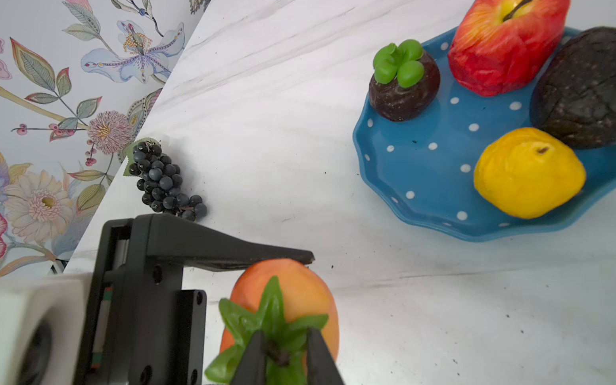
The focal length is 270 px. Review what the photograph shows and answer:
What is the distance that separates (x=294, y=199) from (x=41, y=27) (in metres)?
0.53

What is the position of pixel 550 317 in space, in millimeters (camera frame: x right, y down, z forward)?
(167, 81, 199)

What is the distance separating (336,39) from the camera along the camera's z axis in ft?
1.26

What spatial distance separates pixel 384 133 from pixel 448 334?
0.587 ft

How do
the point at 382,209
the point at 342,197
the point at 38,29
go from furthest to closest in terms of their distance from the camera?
the point at 38,29
the point at 342,197
the point at 382,209

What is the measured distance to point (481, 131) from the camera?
0.25m

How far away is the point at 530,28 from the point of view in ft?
0.66

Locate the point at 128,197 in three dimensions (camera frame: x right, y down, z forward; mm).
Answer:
(-345, 8, 480)

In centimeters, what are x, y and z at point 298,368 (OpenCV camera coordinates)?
(-0.4, 5.5, 8.9)

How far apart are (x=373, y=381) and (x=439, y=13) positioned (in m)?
0.36

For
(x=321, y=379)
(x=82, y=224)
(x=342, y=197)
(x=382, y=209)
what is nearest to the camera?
(x=321, y=379)

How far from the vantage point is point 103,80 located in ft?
1.68

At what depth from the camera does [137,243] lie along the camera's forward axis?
4.34 inches

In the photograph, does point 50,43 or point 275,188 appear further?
point 50,43

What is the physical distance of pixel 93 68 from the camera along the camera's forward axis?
1.620 ft

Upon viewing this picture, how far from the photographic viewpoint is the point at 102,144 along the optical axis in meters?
0.54

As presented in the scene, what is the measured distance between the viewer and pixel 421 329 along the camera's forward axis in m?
0.23

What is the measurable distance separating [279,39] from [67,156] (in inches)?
18.44

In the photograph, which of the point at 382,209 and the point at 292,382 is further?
the point at 382,209

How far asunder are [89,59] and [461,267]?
2.221 feet

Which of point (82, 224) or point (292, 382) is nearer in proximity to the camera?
point (292, 382)

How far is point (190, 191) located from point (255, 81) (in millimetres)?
196

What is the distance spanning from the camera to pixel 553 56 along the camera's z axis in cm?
22.3
